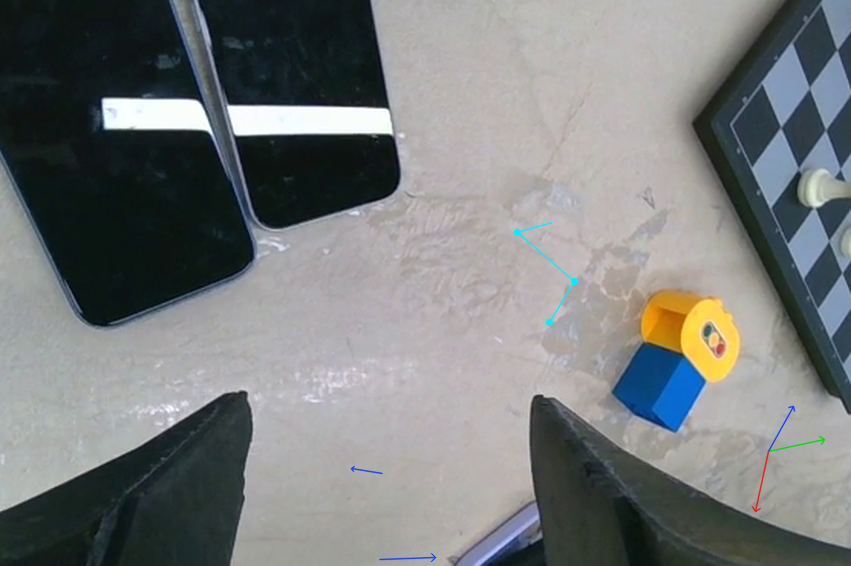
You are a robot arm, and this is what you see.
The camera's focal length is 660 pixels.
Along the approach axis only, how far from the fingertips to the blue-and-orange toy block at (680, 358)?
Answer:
150 mm
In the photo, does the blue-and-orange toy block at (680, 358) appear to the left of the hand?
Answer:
No
